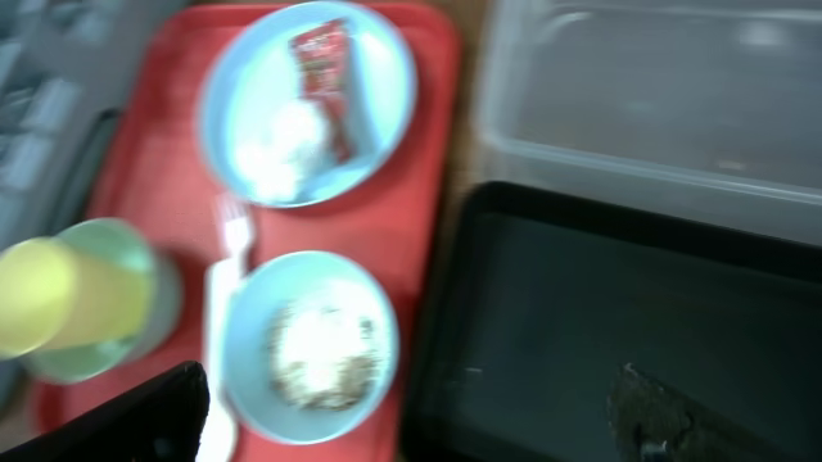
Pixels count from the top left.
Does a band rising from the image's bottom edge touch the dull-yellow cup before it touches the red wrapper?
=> Yes.
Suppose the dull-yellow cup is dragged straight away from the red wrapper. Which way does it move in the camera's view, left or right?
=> Left.
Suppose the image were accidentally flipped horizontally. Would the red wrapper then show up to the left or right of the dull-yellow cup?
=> Left.
